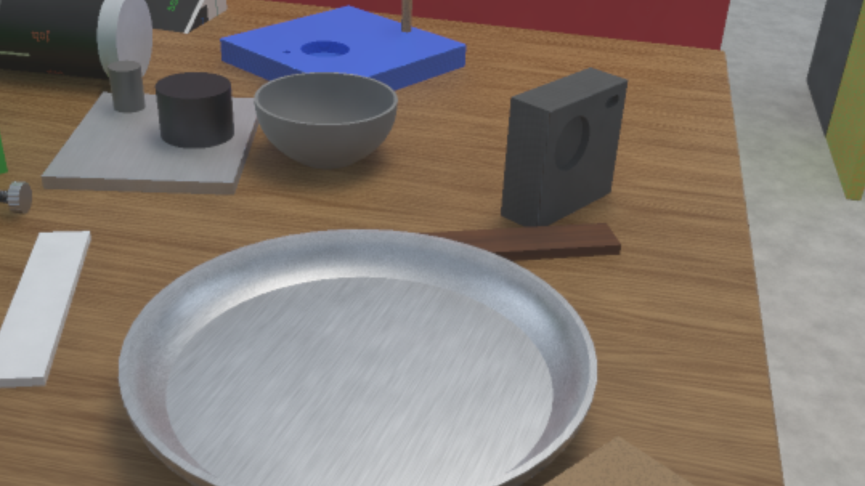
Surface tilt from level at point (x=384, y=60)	0 deg
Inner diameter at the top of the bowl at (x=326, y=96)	9.2 cm
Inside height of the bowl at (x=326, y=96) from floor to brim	3.7 cm
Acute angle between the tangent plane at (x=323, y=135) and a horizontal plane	83 deg
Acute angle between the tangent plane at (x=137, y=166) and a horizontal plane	0 deg
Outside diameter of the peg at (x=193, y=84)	5.0 cm
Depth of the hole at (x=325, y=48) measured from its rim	1.0 cm
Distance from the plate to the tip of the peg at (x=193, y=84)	3.6 cm
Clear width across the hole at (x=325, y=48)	4.1 cm
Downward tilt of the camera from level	30 deg
